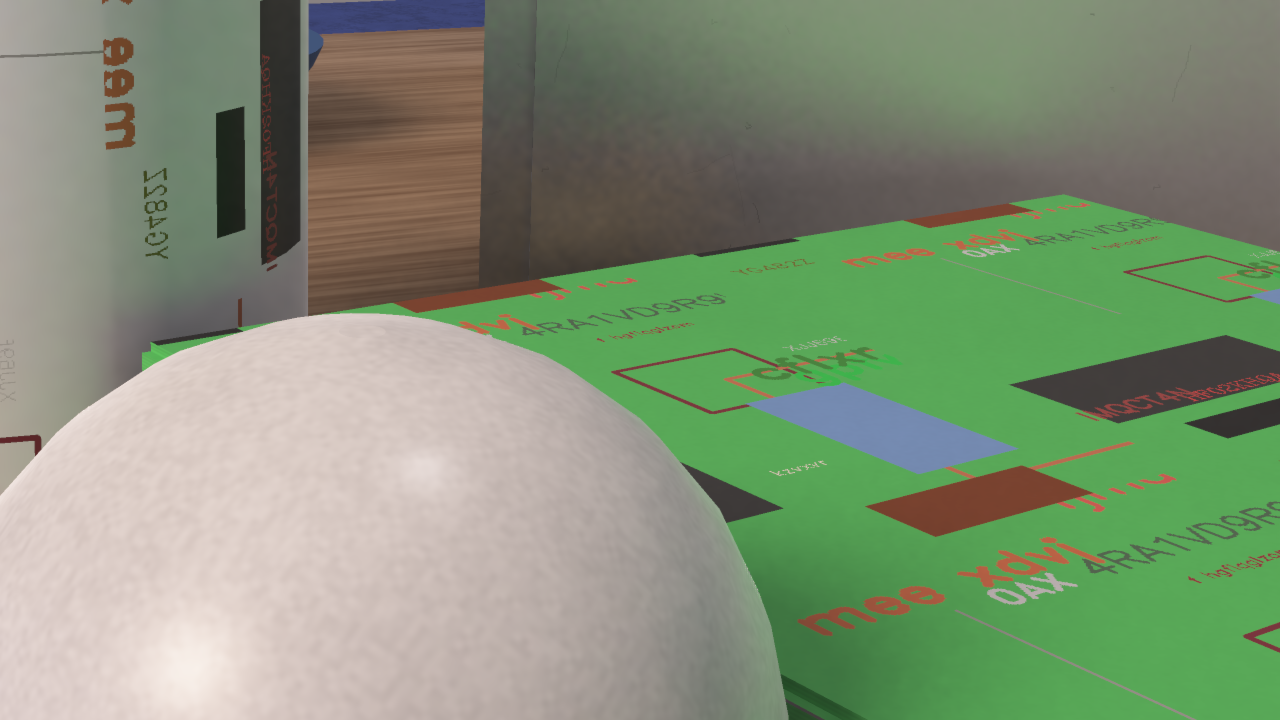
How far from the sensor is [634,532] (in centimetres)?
14.1

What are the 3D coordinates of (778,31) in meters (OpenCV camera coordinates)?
(0.019, -0.046, 0.330)

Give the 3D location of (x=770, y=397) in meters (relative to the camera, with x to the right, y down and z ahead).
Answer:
(0.013, 0.004, 0.230)

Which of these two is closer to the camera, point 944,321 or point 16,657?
point 16,657

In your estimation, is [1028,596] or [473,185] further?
[473,185]

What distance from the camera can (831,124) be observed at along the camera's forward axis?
0.334 metres

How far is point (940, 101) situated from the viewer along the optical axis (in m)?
0.334

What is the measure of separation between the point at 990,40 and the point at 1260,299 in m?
0.073

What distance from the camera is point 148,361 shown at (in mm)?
238

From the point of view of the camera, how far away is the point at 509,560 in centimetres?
13.5

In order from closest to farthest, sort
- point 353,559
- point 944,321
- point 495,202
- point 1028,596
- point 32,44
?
point 353,559, point 1028,596, point 32,44, point 944,321, point 495,202

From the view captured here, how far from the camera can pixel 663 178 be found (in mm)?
335

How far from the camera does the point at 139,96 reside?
23.8 centimetres

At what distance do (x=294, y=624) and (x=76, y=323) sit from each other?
0.117m

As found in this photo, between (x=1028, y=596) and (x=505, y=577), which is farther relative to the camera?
(x=1028, y=596)

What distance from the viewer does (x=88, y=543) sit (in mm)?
137

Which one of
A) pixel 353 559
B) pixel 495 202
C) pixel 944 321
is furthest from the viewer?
pixel 495 202

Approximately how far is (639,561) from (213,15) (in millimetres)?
121

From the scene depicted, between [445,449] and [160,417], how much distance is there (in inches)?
0.70

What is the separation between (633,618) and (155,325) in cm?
12.1

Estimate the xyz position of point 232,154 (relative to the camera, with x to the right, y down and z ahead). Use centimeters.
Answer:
(-4.3, -2.2, 25.0)

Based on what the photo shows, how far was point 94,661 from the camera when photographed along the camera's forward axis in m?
0.133

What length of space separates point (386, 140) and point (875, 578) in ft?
1.006
